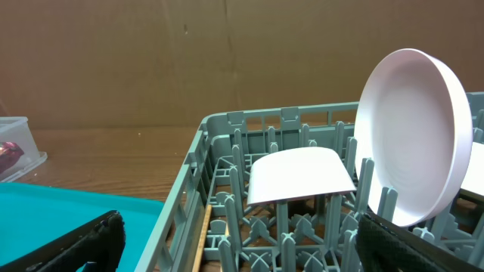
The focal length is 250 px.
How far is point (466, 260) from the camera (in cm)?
24.3
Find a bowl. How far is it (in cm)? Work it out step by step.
Location: (298, 174)
Opposite edges: (250, 179), (345, 167)
Apparent size = √((345 - 250)² + (179 - 167)²) = 96 px
Physical size ≈ 9.9 cm
Distance from the camera = focal length · physical size / apparent size = 250 · 9.9 / 96 = 25.8 cm
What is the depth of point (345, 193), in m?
0.227
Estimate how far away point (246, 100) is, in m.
0.616
